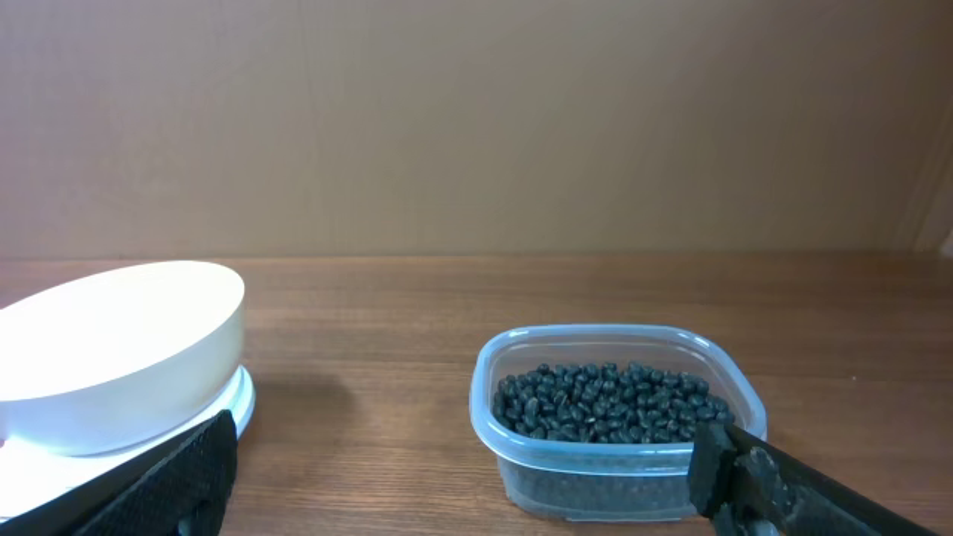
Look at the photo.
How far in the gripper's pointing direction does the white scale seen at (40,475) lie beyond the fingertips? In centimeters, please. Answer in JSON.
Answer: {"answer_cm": 13.5}
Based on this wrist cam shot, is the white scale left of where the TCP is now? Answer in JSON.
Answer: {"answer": true}
